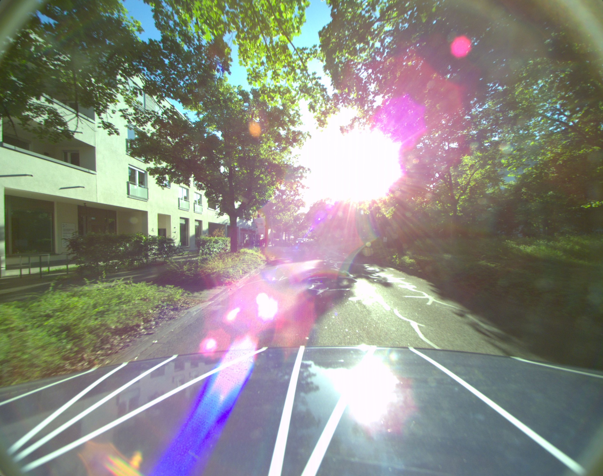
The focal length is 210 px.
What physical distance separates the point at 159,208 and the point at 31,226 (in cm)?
692

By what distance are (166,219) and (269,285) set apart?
52.8 feet

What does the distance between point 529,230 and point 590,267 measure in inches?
1219

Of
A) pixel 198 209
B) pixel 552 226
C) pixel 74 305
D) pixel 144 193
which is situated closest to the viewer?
pixel 74 305

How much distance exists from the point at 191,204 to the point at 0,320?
2135cm

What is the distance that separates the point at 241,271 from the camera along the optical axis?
354 inches

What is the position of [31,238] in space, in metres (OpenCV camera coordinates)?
(-16.96, -0.11, 13.27)

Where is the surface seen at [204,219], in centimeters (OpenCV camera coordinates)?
(-1174, -243, 2524)

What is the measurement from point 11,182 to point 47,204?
3889 mm

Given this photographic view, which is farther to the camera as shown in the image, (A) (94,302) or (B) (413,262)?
(B) (413,262)

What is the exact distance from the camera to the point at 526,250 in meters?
11.2

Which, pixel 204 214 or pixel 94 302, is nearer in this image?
pixel 94 302

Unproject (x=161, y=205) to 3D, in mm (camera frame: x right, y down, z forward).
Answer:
(-11883, -2948, 17796)

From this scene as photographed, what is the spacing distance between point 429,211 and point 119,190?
94.5 ft

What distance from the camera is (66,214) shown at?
12.7 meters

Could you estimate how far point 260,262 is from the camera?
11.9 meters

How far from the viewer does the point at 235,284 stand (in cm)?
772

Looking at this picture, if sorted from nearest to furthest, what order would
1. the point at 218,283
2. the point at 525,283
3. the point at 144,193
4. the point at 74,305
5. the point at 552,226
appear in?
the point at 74,305 < the point at 525,283 < the point at 218,283 < the point at 144,193 < the point at 552,226

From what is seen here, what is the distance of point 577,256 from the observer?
881 centimetres

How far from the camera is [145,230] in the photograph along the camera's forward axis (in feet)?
53.3

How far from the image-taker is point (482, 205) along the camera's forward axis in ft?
77.0

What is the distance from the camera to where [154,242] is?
11311 millimetres

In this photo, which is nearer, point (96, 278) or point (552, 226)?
point (96, 278)
